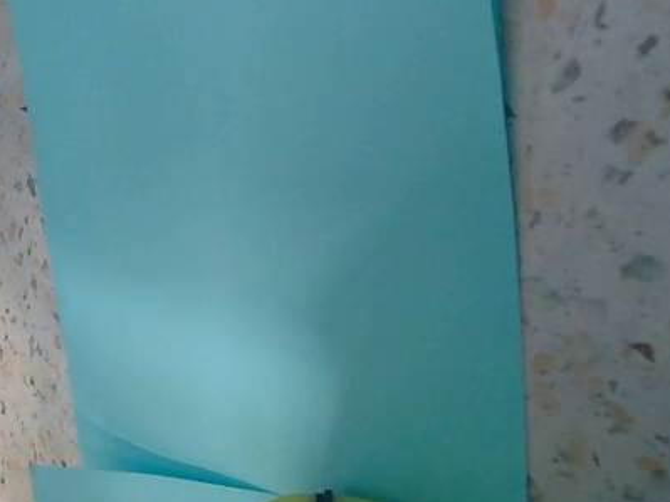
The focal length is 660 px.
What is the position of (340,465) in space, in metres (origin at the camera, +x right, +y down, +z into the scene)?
(0.001, 0.030, 0.091)

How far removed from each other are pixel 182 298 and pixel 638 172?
0.237 feet

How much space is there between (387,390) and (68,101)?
3.33 inches

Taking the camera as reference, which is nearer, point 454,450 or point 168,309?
point 454,450

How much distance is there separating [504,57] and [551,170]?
0.01 m

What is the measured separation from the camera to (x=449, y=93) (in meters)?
0.08

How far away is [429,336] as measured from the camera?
3.16 inches

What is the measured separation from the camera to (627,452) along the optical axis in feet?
0.22

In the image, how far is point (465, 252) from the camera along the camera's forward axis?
0.250ft

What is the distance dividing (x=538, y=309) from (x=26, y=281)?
11.8 centimetres

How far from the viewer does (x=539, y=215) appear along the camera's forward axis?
0.07m

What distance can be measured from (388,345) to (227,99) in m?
0.04

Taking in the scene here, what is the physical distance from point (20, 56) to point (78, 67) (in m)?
0.02

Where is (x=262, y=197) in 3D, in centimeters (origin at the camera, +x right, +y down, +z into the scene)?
(-1.0, -0.8, 9.6)

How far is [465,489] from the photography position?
7.9cm

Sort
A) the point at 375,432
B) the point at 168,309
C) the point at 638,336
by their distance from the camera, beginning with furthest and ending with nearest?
1. the point at 168,309
2. the point at 375,432
3. the point at 638,336

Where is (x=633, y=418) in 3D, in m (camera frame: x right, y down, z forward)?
(0.030, 0.017, 0.066)

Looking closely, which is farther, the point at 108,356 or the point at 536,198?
the point at 108,356

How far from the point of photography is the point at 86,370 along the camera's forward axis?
131 mm

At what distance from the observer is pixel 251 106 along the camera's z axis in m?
0.10

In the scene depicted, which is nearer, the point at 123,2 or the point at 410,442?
the point at 410,442

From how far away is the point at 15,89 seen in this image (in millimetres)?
140

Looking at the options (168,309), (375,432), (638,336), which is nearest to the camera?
(638,336)
